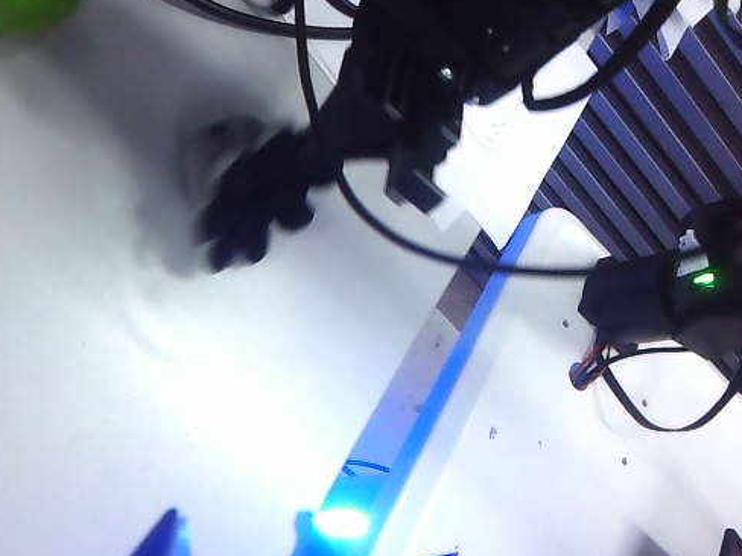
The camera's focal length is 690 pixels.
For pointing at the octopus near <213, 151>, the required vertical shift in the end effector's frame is down.
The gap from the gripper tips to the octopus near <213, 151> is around 303 mm.
